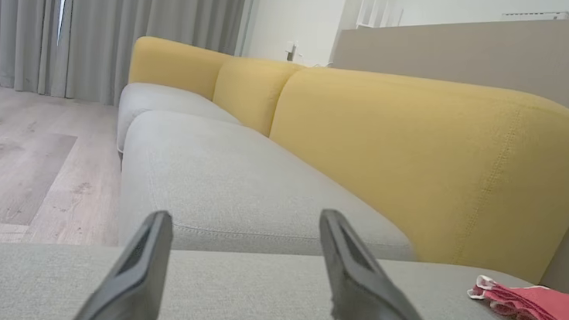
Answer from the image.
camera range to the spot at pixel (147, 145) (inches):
39
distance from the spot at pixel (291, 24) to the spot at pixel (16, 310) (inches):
97
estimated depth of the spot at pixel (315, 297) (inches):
15
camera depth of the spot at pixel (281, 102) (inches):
67
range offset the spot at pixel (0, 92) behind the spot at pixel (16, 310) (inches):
96
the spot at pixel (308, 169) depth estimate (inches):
44
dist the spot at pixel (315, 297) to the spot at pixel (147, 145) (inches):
30
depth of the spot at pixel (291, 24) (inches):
99
